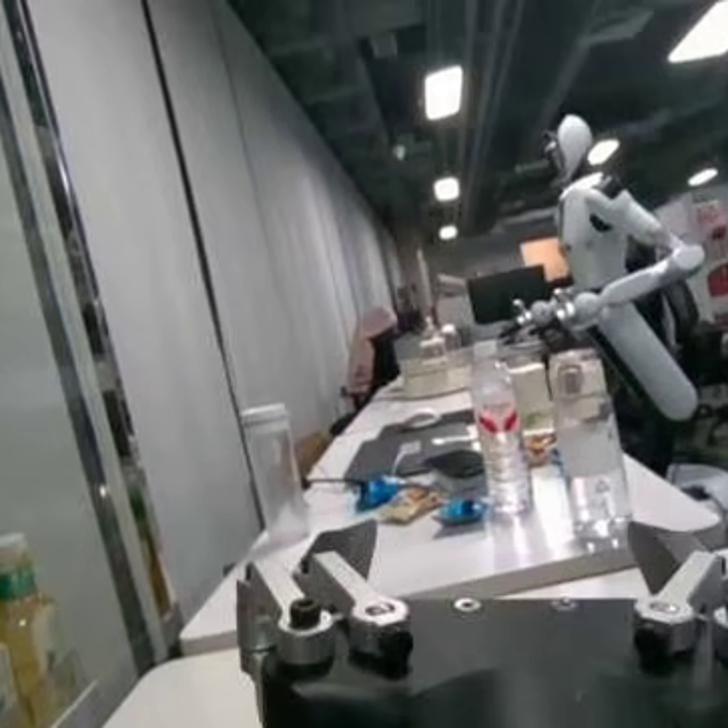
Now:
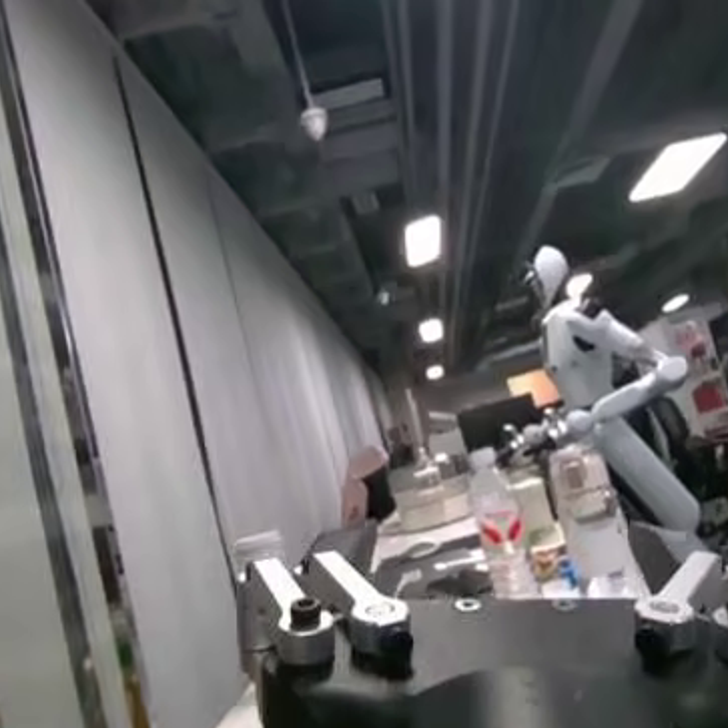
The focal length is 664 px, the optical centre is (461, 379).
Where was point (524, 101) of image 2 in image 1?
out of view
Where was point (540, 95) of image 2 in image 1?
out of view
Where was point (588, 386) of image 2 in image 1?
[601, 267]
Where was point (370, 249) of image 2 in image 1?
[387, 98]
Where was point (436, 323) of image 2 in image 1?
[452, 182]
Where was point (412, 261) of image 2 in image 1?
[431, 114]
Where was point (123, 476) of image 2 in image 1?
[133, 326]
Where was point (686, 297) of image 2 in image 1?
[715, 172]
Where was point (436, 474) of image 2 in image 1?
[441, 345]
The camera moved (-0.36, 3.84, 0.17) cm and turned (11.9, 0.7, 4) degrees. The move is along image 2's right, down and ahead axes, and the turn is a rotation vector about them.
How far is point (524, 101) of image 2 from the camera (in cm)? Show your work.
In image 1: out of view, so can't triangulate
Depth ~ 516.5 cm
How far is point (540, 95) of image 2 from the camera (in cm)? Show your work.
In image 1: out of view, so can't triangulate
Depth ~ 512.8 cm
